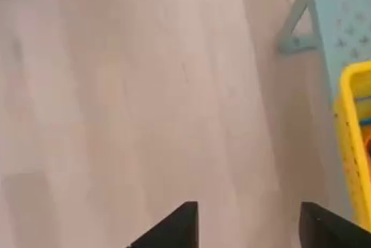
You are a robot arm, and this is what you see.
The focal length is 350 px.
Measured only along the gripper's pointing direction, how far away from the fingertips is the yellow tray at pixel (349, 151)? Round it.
about 0.09 meters
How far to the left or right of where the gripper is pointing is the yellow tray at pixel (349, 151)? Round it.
right: 0.06 meters
